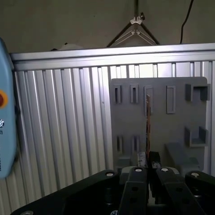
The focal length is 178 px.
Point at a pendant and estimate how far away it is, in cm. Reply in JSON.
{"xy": [1, 148], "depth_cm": 36.0}
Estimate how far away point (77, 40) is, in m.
1.125
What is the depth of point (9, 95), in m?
0.345
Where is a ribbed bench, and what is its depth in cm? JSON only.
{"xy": [61, 134], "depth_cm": 39.9}
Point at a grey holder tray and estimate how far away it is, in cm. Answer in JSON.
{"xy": [178, 130], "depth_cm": 38.8}
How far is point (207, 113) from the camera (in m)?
0.390
